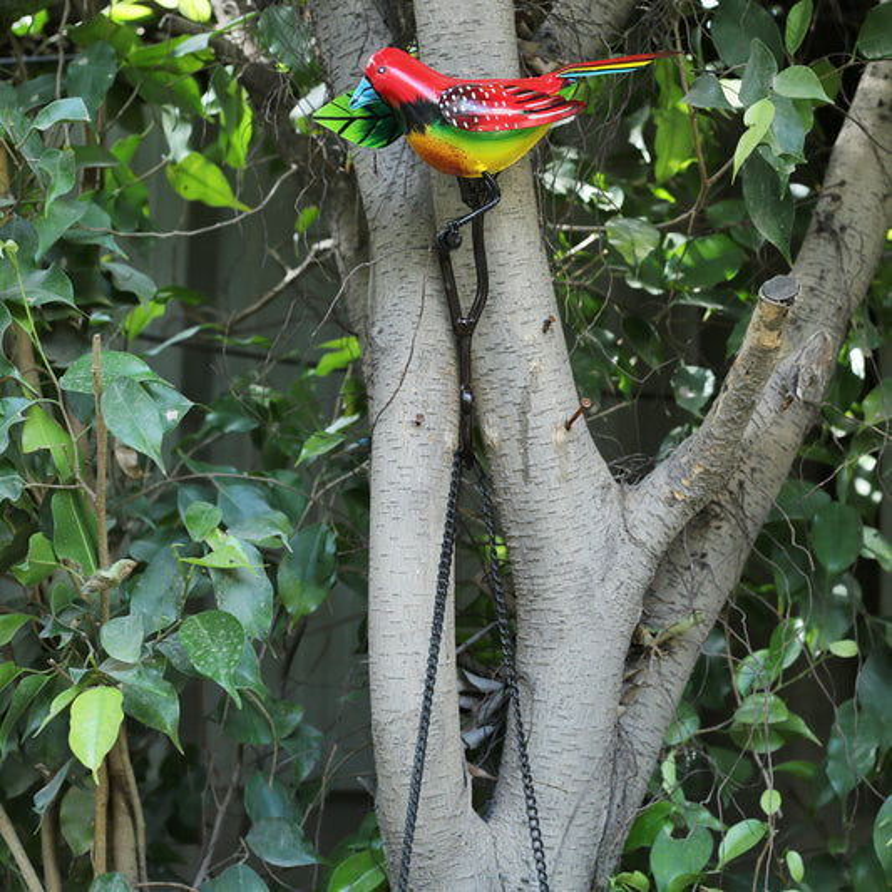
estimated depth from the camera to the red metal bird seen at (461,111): 0.963 m.
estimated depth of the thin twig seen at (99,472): 1.042 m.
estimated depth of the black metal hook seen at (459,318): 1.030 m.
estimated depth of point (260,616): 1.032 m.
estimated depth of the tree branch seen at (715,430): 1.002 m.
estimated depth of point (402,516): 1.027 m.
